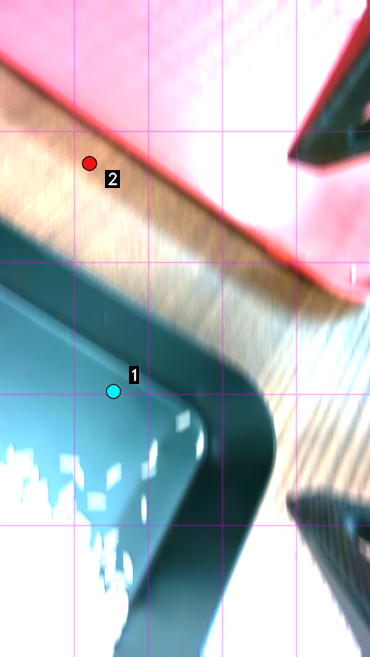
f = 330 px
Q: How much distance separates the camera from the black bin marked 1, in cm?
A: 13.8
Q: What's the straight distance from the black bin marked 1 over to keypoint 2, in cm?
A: 11.5
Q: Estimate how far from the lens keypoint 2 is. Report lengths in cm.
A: 16.9
